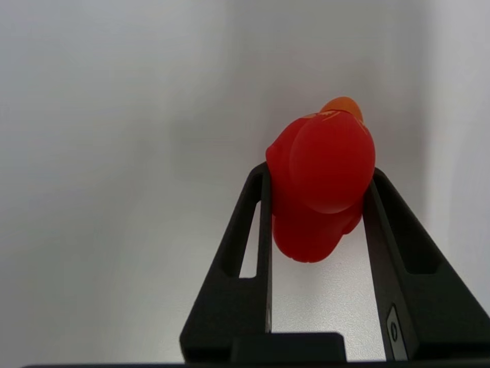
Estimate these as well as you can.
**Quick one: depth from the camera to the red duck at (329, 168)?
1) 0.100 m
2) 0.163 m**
1

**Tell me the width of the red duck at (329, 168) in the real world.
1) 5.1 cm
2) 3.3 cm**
2

